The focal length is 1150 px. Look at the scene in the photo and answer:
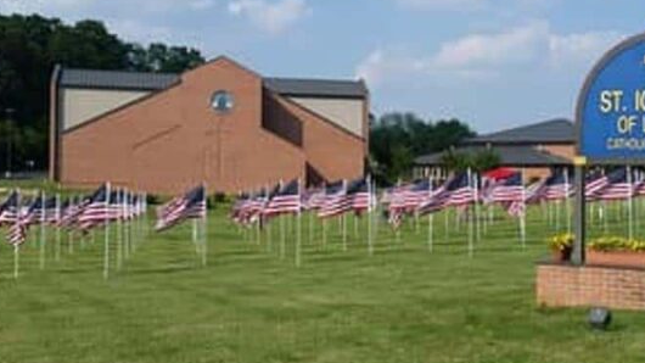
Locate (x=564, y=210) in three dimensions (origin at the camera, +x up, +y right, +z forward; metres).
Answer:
(-1.38, 11.57, 54.40)

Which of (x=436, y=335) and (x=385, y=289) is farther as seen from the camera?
(x=385, y=289)

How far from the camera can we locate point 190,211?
1334 inches

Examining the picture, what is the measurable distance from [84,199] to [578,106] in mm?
27387

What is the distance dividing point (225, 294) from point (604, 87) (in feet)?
28.4

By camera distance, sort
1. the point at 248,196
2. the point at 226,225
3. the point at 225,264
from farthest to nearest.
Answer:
the point at 226,225 > the point at 248,196 > the point at 225,264

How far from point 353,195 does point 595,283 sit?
22.3 meters

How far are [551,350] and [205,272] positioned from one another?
58.5 ft

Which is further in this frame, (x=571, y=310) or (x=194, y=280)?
(x=194, y=280)

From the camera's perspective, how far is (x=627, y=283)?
14920 mm

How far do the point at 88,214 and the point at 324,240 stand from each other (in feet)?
32.2

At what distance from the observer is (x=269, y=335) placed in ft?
47.9

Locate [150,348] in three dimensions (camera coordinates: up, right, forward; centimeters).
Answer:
(-200, -204, 1400)

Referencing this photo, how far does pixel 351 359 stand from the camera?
1226 centimetres

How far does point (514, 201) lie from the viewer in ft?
124

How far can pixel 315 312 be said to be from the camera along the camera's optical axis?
56.0 feet

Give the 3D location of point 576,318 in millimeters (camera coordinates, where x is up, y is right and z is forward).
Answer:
(-1732, 3198, 14311)

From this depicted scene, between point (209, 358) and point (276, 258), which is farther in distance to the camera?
point (276, 258)

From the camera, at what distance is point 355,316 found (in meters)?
16.2

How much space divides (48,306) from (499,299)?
844 cm

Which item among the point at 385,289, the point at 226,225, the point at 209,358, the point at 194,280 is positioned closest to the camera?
the point at 209,358

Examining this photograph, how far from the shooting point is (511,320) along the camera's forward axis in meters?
14.5

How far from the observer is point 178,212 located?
34114 mm
